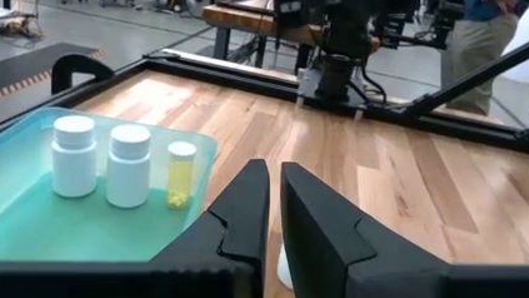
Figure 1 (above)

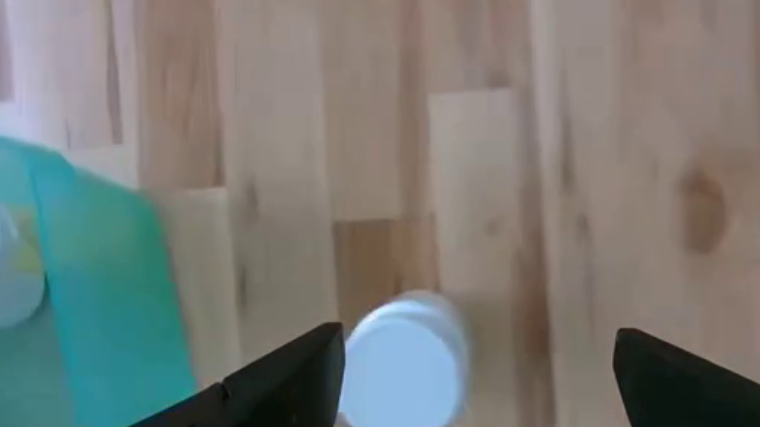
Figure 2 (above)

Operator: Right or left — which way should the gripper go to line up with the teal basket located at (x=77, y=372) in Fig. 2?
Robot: left
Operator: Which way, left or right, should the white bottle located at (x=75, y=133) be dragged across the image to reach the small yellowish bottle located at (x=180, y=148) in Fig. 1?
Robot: right
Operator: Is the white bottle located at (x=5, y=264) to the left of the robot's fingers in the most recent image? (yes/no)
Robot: yes
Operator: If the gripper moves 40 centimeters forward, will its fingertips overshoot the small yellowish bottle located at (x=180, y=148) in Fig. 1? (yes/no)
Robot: yes
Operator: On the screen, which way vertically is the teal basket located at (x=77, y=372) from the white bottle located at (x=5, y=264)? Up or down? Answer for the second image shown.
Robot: down
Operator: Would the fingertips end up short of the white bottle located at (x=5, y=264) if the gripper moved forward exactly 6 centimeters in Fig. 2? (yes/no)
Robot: no
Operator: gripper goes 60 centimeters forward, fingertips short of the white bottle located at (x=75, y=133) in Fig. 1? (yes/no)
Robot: no
